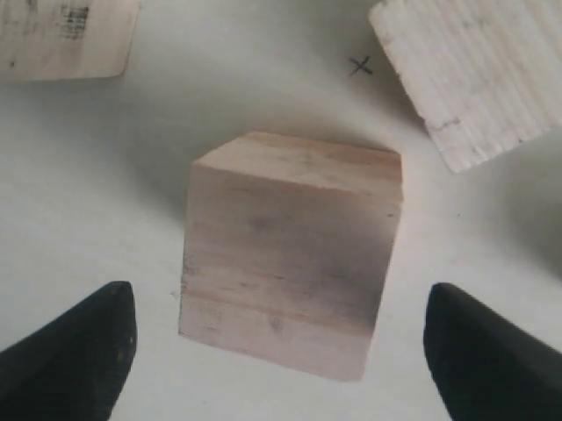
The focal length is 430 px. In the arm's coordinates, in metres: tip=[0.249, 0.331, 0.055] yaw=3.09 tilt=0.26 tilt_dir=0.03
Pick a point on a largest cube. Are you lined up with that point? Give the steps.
Largest cube: at (293, 217)
Where the gripper would land: (283, 294)
Offset right in the image ≈ 0.001 m
Offset up in the image ≈ 0.024 m
Image right, in the arm's axes = (cos(yaw), sin(yaw)) = (cos(3.09), sin(3.09)) = (-0.999, 0.052)
Image up, in the arm's axes = (-sin(yaw), cos(yaw)) = (-0.052, -0.999)
Move = offset right × image right + offset up × image up = 0.001 × (-0.999, 0.052) + 0.024 × (-0.052, -0.999) = (-0.002, -0.024) m
New position = tip + move = (0.249, 0.331) + (-0.002, -0.024) = (0.247, 0.307) m
Distance to move = √((-0.002)² + (-0.024)²) = 0.024 m
Lined up (within 0.02 m)? 0.024 ≥ 0.02, so no
